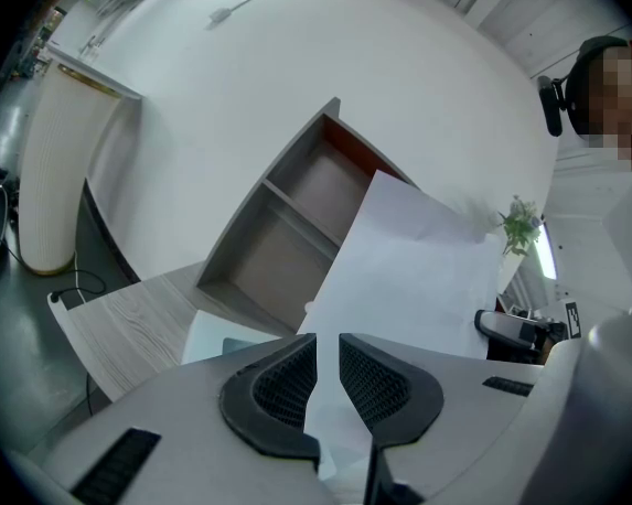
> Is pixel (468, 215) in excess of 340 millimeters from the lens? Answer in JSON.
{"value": true}
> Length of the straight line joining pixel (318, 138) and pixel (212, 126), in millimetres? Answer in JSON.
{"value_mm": 395}
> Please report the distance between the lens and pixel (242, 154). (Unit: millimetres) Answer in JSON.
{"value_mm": 467}
